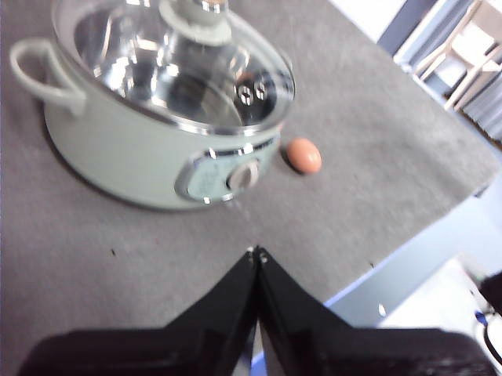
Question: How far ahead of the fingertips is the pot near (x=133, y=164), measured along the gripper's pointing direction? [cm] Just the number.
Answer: 18

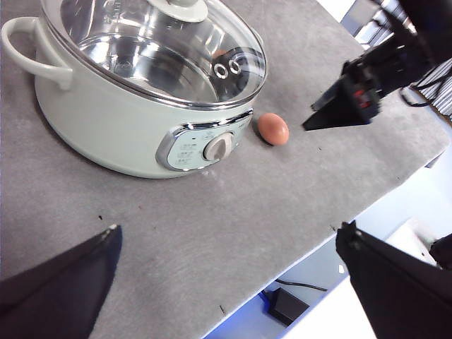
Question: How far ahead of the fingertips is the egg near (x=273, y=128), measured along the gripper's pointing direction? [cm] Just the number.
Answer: 38

